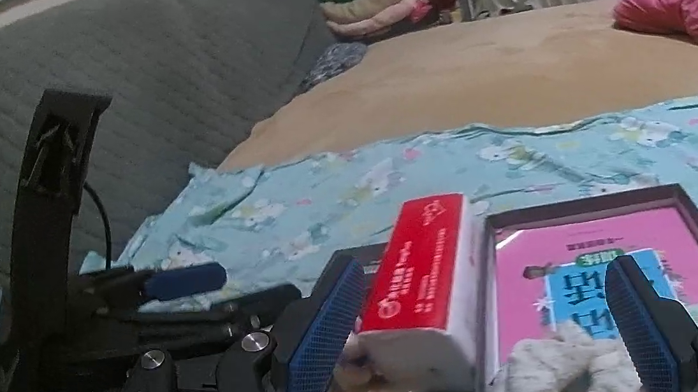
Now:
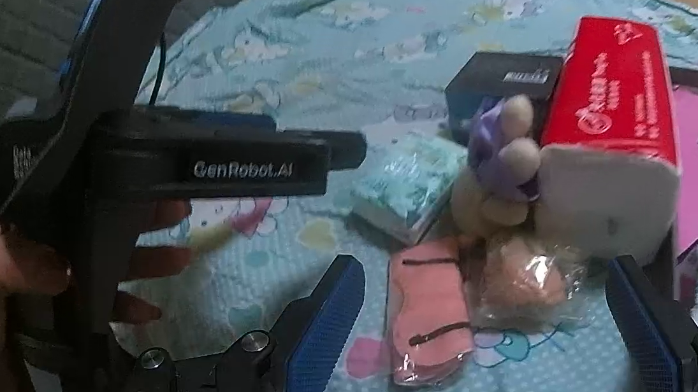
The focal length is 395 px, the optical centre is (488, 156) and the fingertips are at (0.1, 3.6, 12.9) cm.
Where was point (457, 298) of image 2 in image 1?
out of view
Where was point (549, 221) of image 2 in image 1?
[390, 375]
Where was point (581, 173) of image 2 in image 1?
[389, 345]
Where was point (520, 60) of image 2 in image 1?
[364, 253]
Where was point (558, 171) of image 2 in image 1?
[375, 347]
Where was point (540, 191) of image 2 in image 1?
[370, 360]
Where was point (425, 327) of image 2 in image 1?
out of view
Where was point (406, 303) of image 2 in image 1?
out of view
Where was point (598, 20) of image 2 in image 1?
[415, 202]
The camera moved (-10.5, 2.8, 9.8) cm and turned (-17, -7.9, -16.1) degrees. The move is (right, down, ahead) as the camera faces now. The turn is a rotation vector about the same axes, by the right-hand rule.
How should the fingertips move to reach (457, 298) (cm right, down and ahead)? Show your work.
Same point in image 1: out of view, so can't triangulate
Estimated depth ≈ 19.8 cm
Right of the camera ≈ -1.7 cm
Down from the camera ≈ 7.5 cm
Offset = (right, down, depth) - fingertips = (-1.7, 7.5, 19.8) - (0.1, 3.6, 12.9) = (-1.8, 3.9, 6.9) cm
Would closing now pinch that exact spot? no
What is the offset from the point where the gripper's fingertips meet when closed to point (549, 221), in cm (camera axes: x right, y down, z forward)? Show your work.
Same point in image 1: (390, 375)
Lens distortion: too large to triangulate
Estimated depth ≈ 21.6 cm
Right of the camera = (x - centre x) × depth / focal length = (549 - 488) × 21.6 / 395 = 3.3 cm
Down from the camera = (y - centre y) × depth / focal length = (221 - 156) × 21.6 / 395 = 3.6 cm
Offset = (right, down, depth) - fingertips = (3.3, 3.6, 21.6) - (0.1, 3.6, 12.9) = (3.2, 0.0, 8.7) cm
Would closing now pinch that exact spot? no
